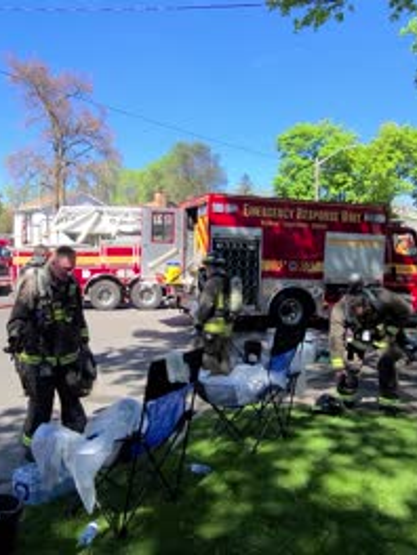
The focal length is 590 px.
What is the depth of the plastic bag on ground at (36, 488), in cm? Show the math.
Edge pixels: (12, 484), (74, 484)
True size ≈ 39.1 cm
Apparent size = 74 - 12 = 62 px
Distance from the camera = focal length * true size / apparent size = 590 * 39.1 / 62 = 372.1 cm
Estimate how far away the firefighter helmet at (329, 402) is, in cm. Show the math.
Edge pixels: (313, 406), (345, 406)
True size ≈ 33.6 cm
Apparent size = 345 - 313 = 32 px
Distance from the camera = focal length * true size / apparent size = 590 * 33.6 / 32 = 619.5 cm
